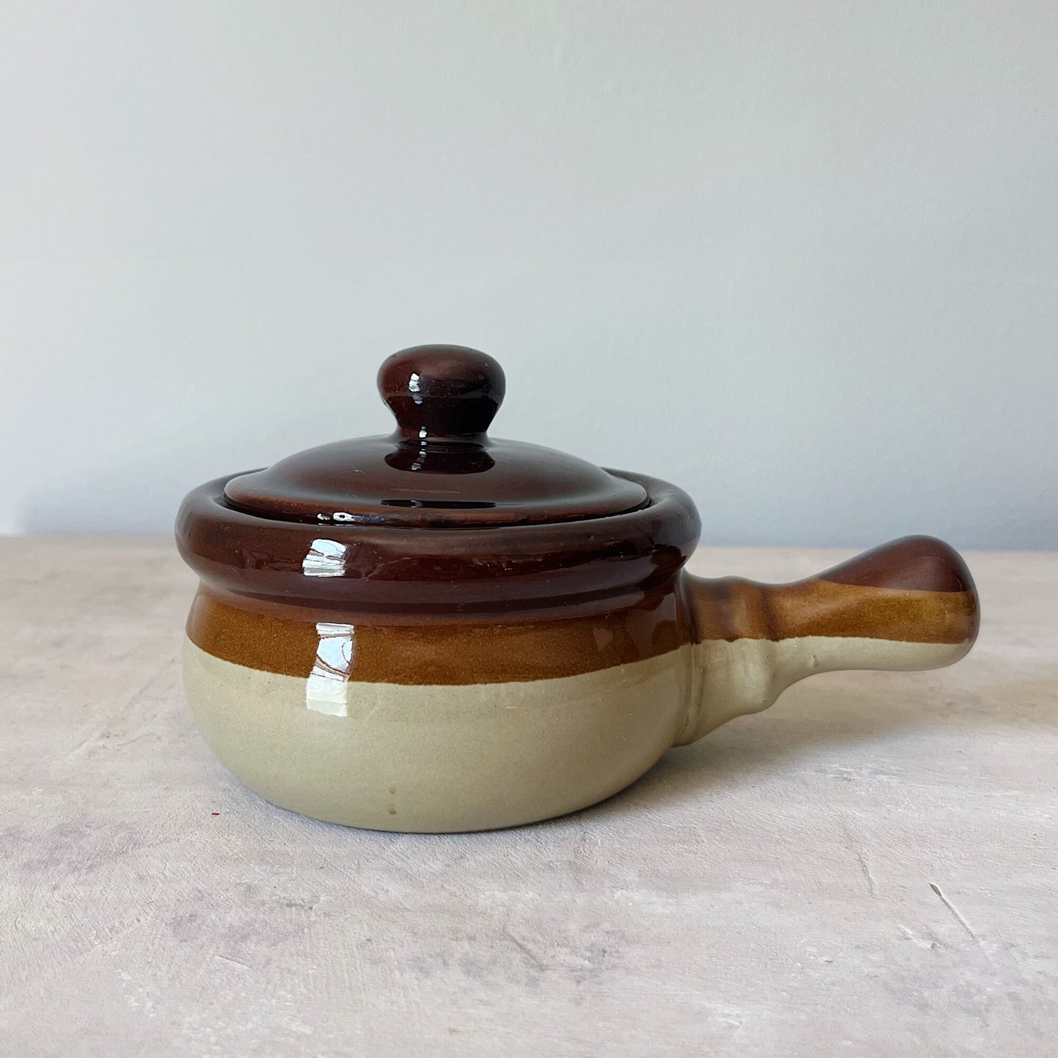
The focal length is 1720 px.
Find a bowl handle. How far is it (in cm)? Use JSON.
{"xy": [826, 625], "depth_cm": 46.0}
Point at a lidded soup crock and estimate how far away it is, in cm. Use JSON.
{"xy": [501, 619], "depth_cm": 40.5}
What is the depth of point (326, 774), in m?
0.413
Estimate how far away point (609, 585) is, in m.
0.410
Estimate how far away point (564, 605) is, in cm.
40.8
